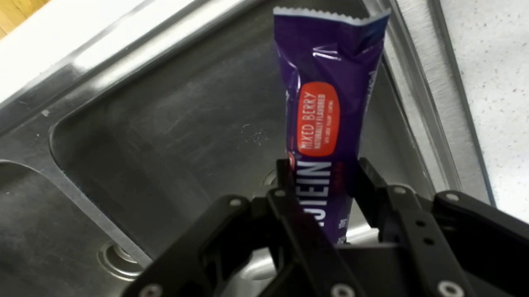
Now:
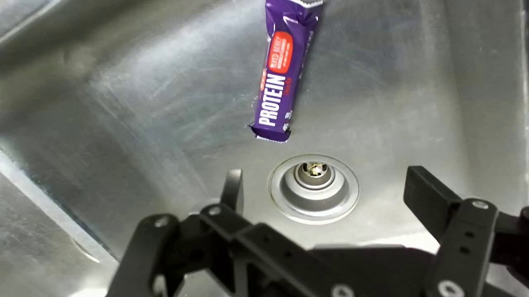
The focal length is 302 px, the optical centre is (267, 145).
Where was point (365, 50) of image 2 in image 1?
hidden
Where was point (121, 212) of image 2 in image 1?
[149, 221]
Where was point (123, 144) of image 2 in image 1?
[146, 171]
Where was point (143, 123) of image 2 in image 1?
[160, 153]
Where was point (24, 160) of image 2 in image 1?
[84, 185]
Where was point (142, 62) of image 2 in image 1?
[158, 108]
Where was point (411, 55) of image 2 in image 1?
hidden
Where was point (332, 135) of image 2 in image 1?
hidden
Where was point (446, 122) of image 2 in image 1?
[380, 130]
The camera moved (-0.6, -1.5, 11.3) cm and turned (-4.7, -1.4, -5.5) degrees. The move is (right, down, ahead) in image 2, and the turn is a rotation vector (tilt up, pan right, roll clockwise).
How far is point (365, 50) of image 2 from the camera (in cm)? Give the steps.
Same point in image 1: hidden, so can't triangulate
Depth by eye: about 28.1 cm
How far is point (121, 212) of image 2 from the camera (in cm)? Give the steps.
Same point in image 1: (149, 221)
Lens distortion: small
With the camera's turn undone = (149, 221) rotated by (4.7, 1.4, 5.5) degrees = (154, 184)
Shift in x = 154 - 121 = 33 px
Pixels from centre = 154 - 267 = -113 px
Depth = (focal length * move right - pixels from centre * move ahead) / shift = (302 * (-0.6) - (-113) * 11.3) / 33 = (-181.2 - (-1276.9)) / 33 = 1095.7 / 33 = 33.2 cm
